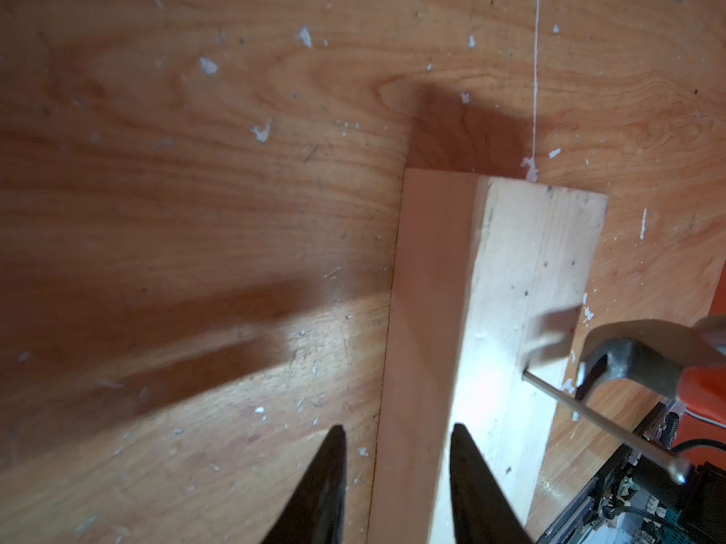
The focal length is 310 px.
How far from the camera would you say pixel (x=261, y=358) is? 0.111 m
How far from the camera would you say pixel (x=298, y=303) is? 0.112 m
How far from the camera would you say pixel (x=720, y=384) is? 0.096 m
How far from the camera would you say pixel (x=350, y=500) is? 0.153 m
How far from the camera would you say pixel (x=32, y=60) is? 0.070 m
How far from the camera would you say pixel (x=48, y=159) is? 0.075 m
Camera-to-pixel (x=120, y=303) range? 0.088 m
